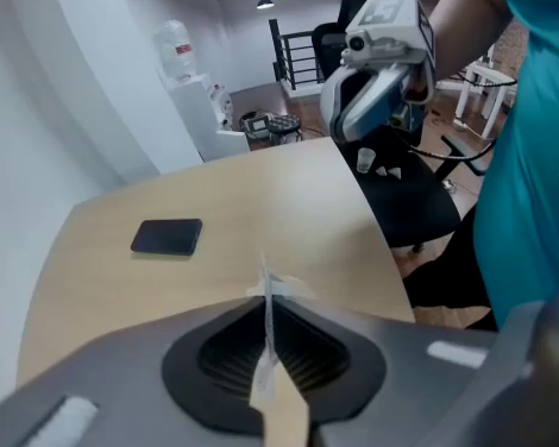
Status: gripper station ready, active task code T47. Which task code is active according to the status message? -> T47
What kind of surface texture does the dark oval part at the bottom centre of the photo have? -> Ridged, with parallel grooves
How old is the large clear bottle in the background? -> I can't tell its age from the photo.
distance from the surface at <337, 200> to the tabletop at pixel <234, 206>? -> approx 7.1 inches
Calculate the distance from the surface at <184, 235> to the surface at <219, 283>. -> That's roughly 4.4 inches.
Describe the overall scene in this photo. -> The view is tilted and shows a light wood-coloured table with a dark rectangular object on it, with parts of a gripper along the bottom edge. On the right, a person in teal is next to a white and grey device and a black chair. A large clear bottle and a dark railing are visible in the background.
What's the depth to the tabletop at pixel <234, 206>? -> It's about 12.6 inches away.
